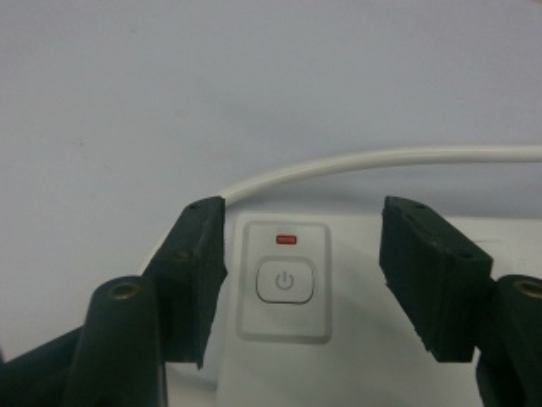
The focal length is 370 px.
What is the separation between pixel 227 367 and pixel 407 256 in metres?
0.063

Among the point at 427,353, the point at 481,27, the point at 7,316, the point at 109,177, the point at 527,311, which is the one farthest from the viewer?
the point at 481,27

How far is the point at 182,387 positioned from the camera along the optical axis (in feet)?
0.409

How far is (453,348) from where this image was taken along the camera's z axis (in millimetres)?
73

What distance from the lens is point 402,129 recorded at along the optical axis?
6.67 inches

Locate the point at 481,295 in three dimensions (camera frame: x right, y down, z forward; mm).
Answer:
(40, 18, 70)

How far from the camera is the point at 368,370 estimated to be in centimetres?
10.8

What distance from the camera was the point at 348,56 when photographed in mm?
188

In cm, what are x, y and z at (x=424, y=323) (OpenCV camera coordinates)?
(3.3, 2.6, 7.9)

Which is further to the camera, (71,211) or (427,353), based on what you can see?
(71,211)

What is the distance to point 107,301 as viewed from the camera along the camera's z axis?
6.4 centimetres

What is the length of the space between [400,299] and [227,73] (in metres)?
0.141

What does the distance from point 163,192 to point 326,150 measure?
2.94 inches

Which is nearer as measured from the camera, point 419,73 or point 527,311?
point 527,311

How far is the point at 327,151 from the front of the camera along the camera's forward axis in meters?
0.166

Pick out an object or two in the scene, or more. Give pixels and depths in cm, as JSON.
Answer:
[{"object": "square white power button", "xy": [285, 284], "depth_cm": 11.7}, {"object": "small lit red indicator lamp", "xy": [287, 239], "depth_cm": 12.3}]

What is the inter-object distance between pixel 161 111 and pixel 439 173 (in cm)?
13.2

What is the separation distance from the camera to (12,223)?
15.8 centimetres
